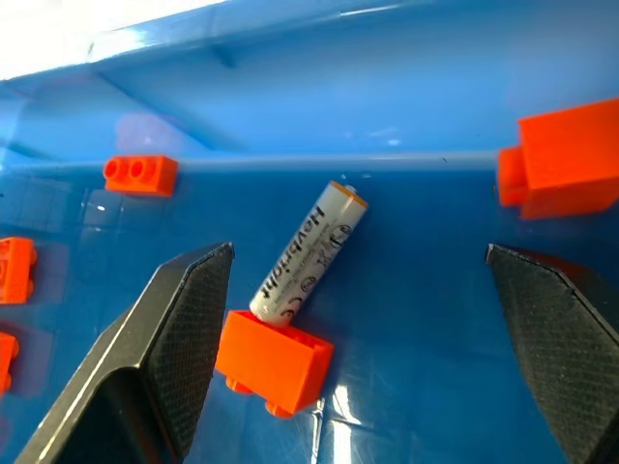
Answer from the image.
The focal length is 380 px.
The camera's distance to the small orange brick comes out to 4.8 in.
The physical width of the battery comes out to 0.6 in.
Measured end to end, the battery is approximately 2.1 in.
